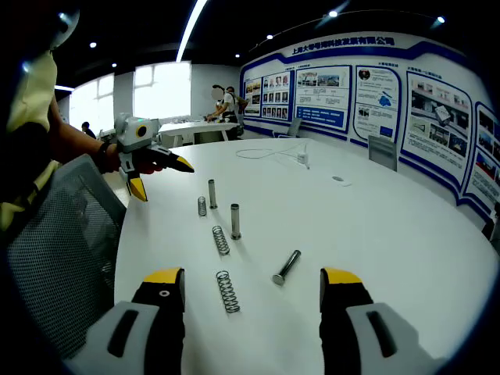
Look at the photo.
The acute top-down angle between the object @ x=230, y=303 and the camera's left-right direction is 71°.
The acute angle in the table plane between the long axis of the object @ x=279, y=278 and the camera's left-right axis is 49°.
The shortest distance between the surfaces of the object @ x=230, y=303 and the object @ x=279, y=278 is 2 in.
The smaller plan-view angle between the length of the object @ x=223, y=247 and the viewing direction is 23°.
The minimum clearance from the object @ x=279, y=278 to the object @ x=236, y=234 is 3 in.
